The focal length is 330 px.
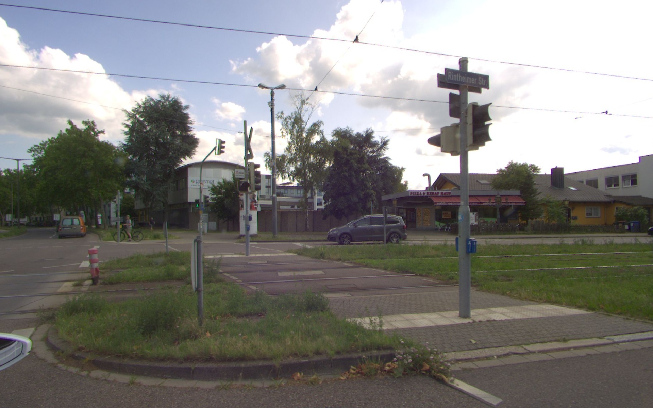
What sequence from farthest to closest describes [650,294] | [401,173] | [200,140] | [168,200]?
[401,173] > [200,140] > [168,200] > [650,294]

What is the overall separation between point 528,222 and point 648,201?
18190mm

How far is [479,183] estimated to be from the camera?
43.3 m

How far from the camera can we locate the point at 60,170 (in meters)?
44.9

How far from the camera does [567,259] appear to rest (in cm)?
1229

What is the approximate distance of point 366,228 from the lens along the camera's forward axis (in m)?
19.4

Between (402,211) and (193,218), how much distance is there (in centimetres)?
2885

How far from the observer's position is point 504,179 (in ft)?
121

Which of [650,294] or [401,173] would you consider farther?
[401,173]

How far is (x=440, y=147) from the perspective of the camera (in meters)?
5.15

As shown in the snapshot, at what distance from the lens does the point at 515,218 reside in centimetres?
3949

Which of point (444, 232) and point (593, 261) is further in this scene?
point (444, 232)

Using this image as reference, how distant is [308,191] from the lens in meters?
33.1

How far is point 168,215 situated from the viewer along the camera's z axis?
47.5m

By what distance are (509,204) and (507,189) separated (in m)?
3.96

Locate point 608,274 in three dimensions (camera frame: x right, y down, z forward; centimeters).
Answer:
(733, 160, 869)

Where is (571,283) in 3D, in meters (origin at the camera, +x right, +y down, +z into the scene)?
(5.30, 1.52, 7.24)

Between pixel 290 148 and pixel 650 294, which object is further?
pixel 290 148

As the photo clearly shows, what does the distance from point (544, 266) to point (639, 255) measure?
6.30 metres

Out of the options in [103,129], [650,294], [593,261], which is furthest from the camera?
[103,129]

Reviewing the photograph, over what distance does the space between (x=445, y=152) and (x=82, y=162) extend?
4643 cm

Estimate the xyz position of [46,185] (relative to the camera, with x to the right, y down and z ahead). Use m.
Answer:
(-44.12, -3.80, 52.57)

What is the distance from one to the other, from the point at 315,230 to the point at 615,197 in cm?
3758
